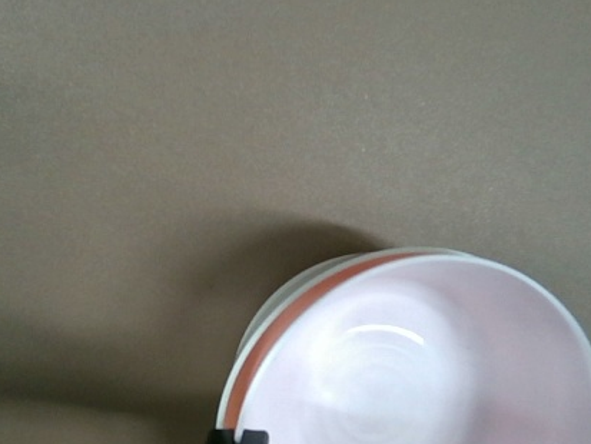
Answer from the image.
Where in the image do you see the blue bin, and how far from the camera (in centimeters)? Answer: I don't see a blue bin.
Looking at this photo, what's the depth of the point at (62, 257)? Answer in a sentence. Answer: Relative to the camera, the point at (62, 257) sits at a depth of 18.0 cm.
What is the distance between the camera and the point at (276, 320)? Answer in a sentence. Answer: The point at (276, 320) lies at roughly 17.0 cm from the camera.
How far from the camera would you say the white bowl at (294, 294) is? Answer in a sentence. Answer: Along the camera's viewing axis, the white bowl at (294, 294) is 17.4 cm out.
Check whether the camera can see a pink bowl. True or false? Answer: true
